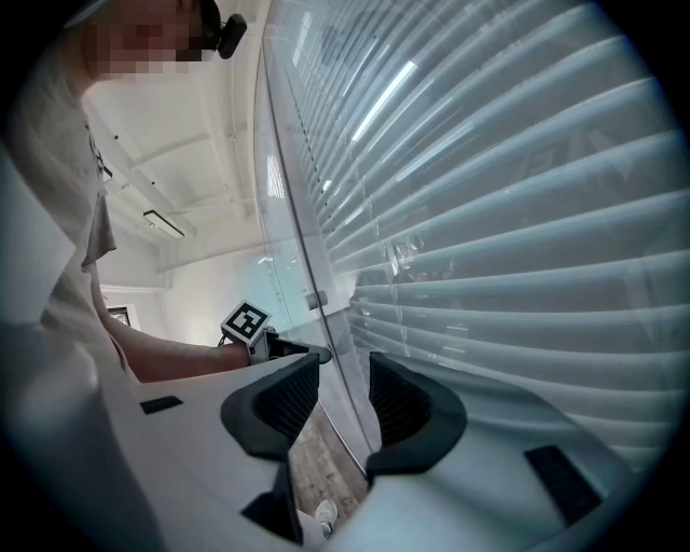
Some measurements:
Compute the depth of the spot at column 415, row 263 in camera coordinates.
(A) 12.8 centimetres
(B) 20.5 centimetres
Answer: (A)
Compute the depth of the spot at column 307, row 175 in camera coordinates.
(A) 13.2 centimetres
(B) 27.9 centimetres
(C) 6.2 centimetres
Answer: (B)
Compute the depth of the spot at column 221, row 210 in camera coordinates.
(A) 334.8 centimetres
(B) 84.9 centimetres
(C) 168.6 centimetres
Answer: (A)
